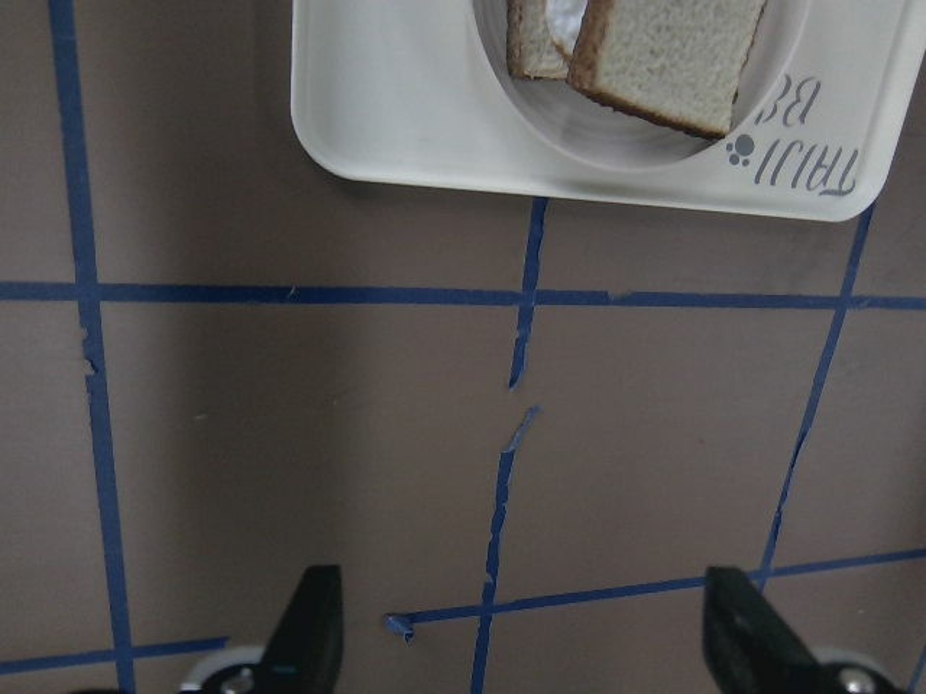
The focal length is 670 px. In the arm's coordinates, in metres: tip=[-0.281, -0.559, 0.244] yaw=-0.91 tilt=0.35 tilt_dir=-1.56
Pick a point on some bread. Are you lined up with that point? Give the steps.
Bread: pixel (660, 61)
Where the gripper would land: (370, 321)
Offset right in the picture ≈ 0.147 m
Offset up in the picture ≈ 0.134 m
Picture right, in the arm's axes = (cos(yaw), sin(yaw)) = (cos(-0.91), sin(-0.91)) = (0.614, -0.790)
Picture up, in the arm's axes = (-sin(yaw), cos(yaw)) = (0.790, 0.614)
Move = offset right × picture right + offset up × picture up = 0.147 × (0.614, -0.790) + 0.134 × (0.790, 0.614) = (0.196, -0.034) m
New position = tip + move = (-0.281, -0.559) + (0.196, -0.034) = (-0.085, -0.593) m
Distance to move = √(0.196² + (-0.034)²) = 0.199 m
Lined up (within 0.02 m)? 0.199 ≥ 0.02, so no
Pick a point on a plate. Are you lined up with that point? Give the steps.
Plate: pixel (605, 138)
Where the gripper would land: (370, 321)
Offset right in the picture ≈ 0.140 m
Offset up in the picture ≈ 0.097 m
Picture right, in the arm's axes = (cos(yaw), sin(yaw)) = (cos(-0.91), sin(-0.91)) = (0.614, -0.790)
Picture up, in the arm's axes = (-sin(yaw), cos(yaw)) = (0.790, 0.614)
Move = offset right × picture right + offset up × picture up = 0.140 × (0.614, -0.790) + 0.097 × (0.790, 0.614) = (0.163, -0.051) m
New position = tip + move = (-0.281, -0.559) + (0.163, -0.051) = (-0.118, -0.610) m
Distance to move = √(0.163² + (-0.051)²) = 0.171 m
Lined up (within 0.02 m)? 0.171 ≥ 0.02, so no
